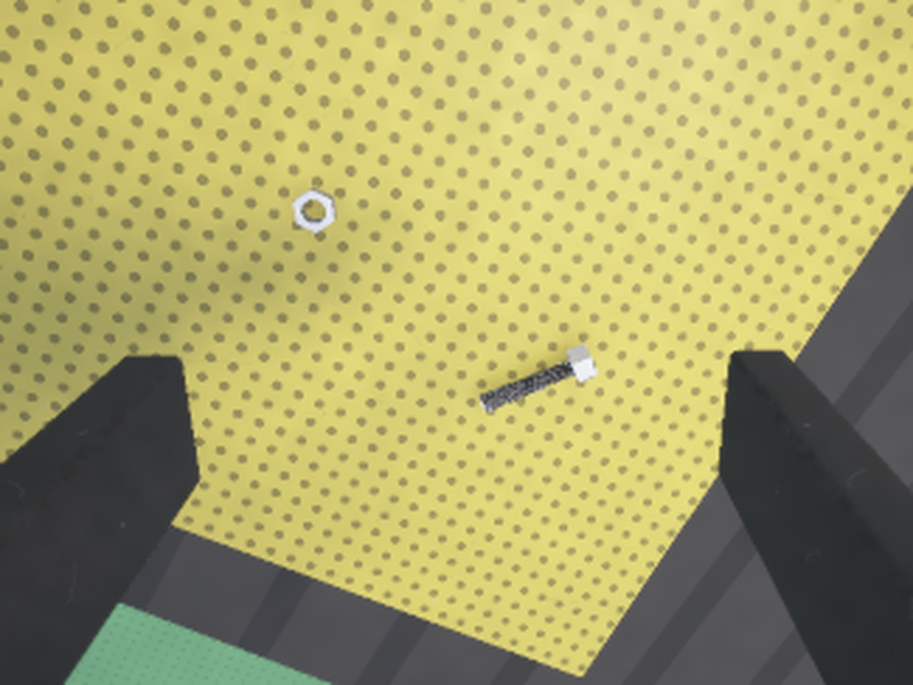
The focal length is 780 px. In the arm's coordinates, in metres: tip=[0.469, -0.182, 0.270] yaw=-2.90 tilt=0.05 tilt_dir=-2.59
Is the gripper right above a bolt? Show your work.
Bolt: pixel (543, 380)
Where the gripper would land: (457, 198)
Gap right in the image ~ 0.031 m
Gap up in the image ~ -0.066 m
Image right, in the arm's axes = (cos(yaw), sin(yaw)) = (cos(-2.90), sin(-2.90)) = (-0.971, -0.239)
Image up, in the arm's axes = (-sin(yaw), cos(yaw)) = (0.239, -0.971)
Move = gap right * image right + gap up * image up = 0.031 * (-0.971, -0.239) + (-0.066) * (0.239, -0.971) = (-0.046, 0.057) m
Goal = tip + move = (0.469, -0.182) + (-0.046, 0.057) = (0.423, -0.125) m
Distance to move = sqrt((-0.046)**2 + 0.057**2) = 0.073 m
Lined up (within 0.02 m)? 0.073 >= 0.02, so no
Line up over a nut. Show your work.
Nut: pixel (304, 217)
Where the gripper would land: (457, 198)
Gap right in the image ~ -0.053 m
Gap up in the image ~ -0.005 m
Image right, in the arm's axes = (cos(yaw), sin(yaw)) = (cos(-2.90), sin(-2.90)) = (-0.971, -0.239)
Image up, in the arm's axes = (-sin(yaw), cos(yaw)) = (0.239, -0.971)
Move = gap right * image right + gap up * image up = -0.053 * (-0.971, -0.239) + (-0.005) * (0.239, -0.971) = (0.050, 0.018) m
Goal = tip + move = (0.469, -0.182) + (0.050, 0.018) = (0.519, -0.164) m
Distance to move = sqrt(0.050**2 + 0.018**2) = 0.053 m
Lined up already (within 0.02 m)? 0.053 >= 0.02, so no
